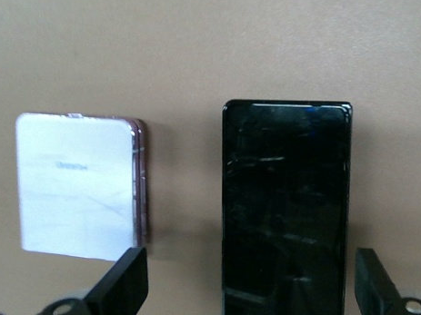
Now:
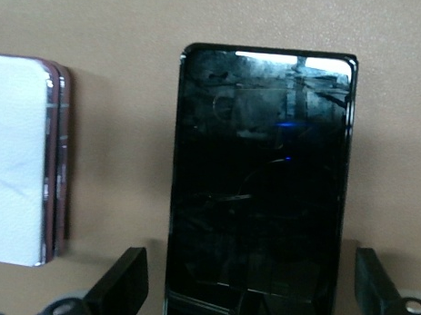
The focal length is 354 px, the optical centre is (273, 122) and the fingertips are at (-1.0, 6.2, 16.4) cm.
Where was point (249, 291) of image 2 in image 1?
[282, 279]
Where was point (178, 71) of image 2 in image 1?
[221, 117]
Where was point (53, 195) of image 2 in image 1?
[139, 213]
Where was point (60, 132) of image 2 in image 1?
[140, 168]
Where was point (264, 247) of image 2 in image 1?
[291, 243]
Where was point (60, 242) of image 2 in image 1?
[145, 245]
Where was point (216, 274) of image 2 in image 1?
[258, 264]
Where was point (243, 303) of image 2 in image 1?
[276, 290]
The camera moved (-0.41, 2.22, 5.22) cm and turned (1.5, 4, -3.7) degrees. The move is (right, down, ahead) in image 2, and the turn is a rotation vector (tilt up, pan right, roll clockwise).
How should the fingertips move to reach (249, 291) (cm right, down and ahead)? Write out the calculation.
Same point in image 1: (282, 279)
Lens distortion: small
Corrected for the turn = (282, 279) rotated by (-1.5, -4, 3.7) degrees = (247, 290)
Shift in x = 247 - 249 = -2 px, too small to triangulate
Depth ≈ 14.5 cm
Right of the camera = (x - centre x) * depth / focal length = (249 - 273) * 14.5 / 354 = -1.0 cm
Down from the camera = (y - centre y) * depth / focal length = (291 - 122) * 14.5 / 354 = 6.9 cm
Offset = (right, down, depth) - fingertips = (-1.0, 6.9, 14.5) - (-1.0, 6.2, 16.4) = (0.0, 0.7, -1.9) cm
Between the fingers? yes
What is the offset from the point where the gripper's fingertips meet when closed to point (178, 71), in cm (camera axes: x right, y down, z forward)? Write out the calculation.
Same point in image 1: (221, 117)
Lens distortion: small
Corrected for the turn = (221, 117) rotated by (-1.5, -4, 3.7) degrees = (196, 122)
Shift in y = 122 - 71 = 51 px
Pixels from centre = 122 - 122 = 0 px
Depth = (focal length * move down - pixels from centre * move ahead) / shift = (354 * 2.22 - 0 * 5.22) / 51 = (785.88 - 0) / 51 = 785.88 / 51 = 15.4 cm
Right of the camera = (x - centre x) * depth / focal length = (178 - 273) * 15.4 / 354 = -4.1 cm
Down from the camera = (y - centre y) * depth / focal length = (71 - 122) * 15.4 / 354 = -2.2 cm
Offset = (right, down, depth) - fingertips = (-4.1, -2.2, 15.4) - (-1.0, 6.2, 16.4) = (-3.1, -8.4, -1.0) cm
Between the fingers? no
